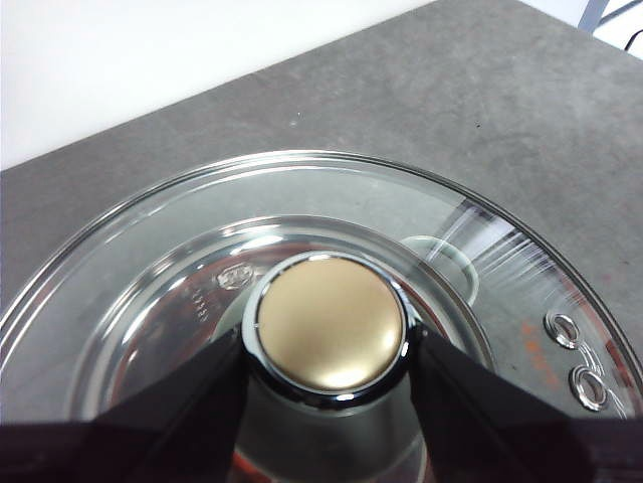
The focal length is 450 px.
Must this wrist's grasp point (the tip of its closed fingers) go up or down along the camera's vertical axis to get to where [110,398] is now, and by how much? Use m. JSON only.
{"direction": "down", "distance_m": 0.029}

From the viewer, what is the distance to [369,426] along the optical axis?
0.116 meters

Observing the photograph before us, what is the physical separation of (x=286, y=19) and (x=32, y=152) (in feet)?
1.258

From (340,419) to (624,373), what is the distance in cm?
11.4

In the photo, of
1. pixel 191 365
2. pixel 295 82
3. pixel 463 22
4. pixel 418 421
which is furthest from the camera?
pixel 463 22

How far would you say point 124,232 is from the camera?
19.2cm

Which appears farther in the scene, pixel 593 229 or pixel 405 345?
pixel 593 229

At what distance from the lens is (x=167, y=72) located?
598mm

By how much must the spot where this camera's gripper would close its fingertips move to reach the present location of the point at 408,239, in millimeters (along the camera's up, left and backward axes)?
(28, -36, -75)

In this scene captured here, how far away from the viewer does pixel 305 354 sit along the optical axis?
4.15 inches

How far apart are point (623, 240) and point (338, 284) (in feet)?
1.692

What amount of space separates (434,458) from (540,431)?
1.84 inches

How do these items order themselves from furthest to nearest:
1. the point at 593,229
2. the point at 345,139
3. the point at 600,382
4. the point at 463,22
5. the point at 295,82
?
the point at 463,22 > the point at 295,82 > the point at 345,139 > the point at 593,229 > the point at 600,382

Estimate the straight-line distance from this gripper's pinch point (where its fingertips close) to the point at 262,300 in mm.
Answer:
27

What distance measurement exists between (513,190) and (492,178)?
30 mm

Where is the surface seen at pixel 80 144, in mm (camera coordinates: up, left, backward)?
(120, 306, -566)

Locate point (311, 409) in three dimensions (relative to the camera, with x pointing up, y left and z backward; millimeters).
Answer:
(-38, 4, -105)

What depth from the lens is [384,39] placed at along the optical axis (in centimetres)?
76.0

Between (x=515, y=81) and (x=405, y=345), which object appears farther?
(x=515, y=81)

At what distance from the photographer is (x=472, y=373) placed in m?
0.096

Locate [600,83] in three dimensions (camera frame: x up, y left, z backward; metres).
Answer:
(0.247, -0.421, -0.711)

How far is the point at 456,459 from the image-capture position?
0.092m

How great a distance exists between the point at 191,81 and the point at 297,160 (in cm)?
48.0

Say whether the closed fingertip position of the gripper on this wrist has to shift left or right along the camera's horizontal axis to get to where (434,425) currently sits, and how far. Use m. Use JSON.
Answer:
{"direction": "right", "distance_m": 0.024}

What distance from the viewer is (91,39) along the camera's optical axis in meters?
0.511

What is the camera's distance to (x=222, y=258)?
19.5 cm

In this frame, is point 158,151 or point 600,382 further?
point 158,151
